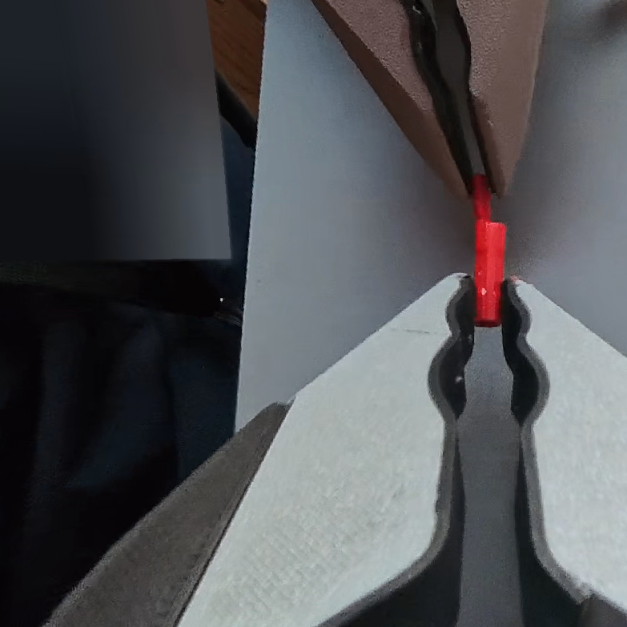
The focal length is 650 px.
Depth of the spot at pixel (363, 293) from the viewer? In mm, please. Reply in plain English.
The camera sees the spot at pixel (363, 293) at a depth of 205 mm.
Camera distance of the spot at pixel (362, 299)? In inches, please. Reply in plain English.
The distance between the lens and the spot at pixel (362, 299) is 8.1 in.
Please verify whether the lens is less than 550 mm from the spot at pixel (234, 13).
No.
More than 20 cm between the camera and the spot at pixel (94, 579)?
No.
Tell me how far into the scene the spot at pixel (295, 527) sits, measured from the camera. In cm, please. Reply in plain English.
Looking through the camera, the spot at pixel (295, 527) is about 7.8 cm away.
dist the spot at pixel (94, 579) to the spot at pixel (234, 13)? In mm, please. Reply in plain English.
The vector from the spot at pixel (94, 579) to the spot at pixel (234, 13) has a length of 1036 mm.
